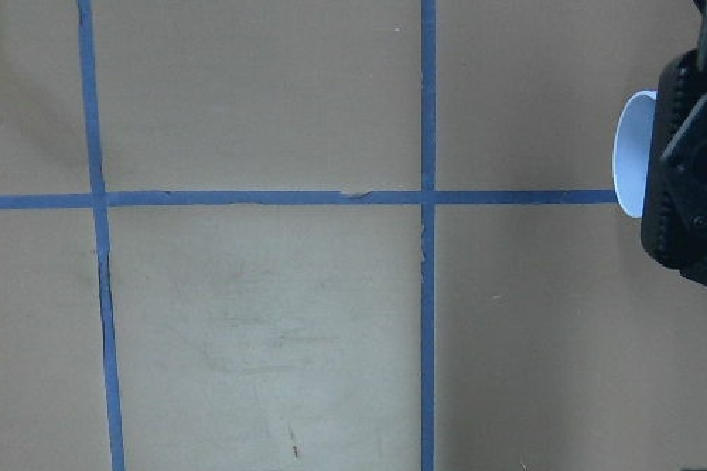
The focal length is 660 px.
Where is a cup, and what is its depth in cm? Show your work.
Pixel: (629, 149)
Opposite edges: (623, 211), (639, 90)
Span in pixels = √((639 − 623)² + (211 − 90)²) = 122 px
Real span ≈ 7.8 cm
Distance from the camera = focal length × real span / span in pixels = 660 × 7.8 / 122 = 42.2 cm
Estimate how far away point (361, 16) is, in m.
0.46
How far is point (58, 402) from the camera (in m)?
0.51
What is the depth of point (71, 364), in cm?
50.0
